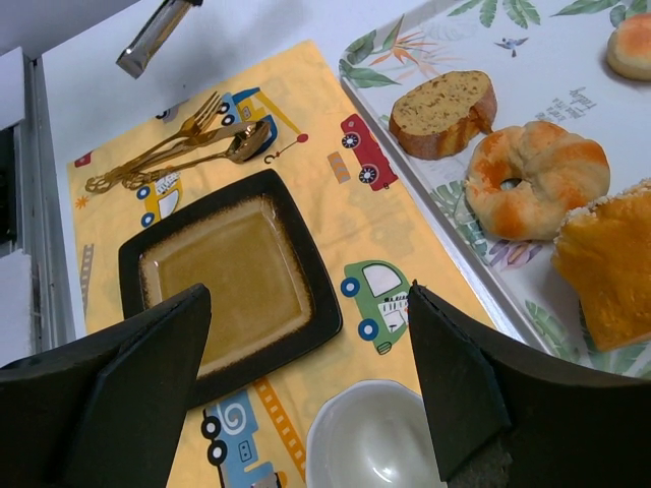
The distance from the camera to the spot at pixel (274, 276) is 0.38 meters.
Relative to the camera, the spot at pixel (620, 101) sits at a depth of 0.37 meters.
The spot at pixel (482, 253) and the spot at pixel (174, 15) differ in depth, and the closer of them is the spot at pixel (482, 253).
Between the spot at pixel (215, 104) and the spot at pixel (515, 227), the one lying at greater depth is the spot at pixel (215, 104).
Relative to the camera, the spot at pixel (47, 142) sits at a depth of 0.57 meters.
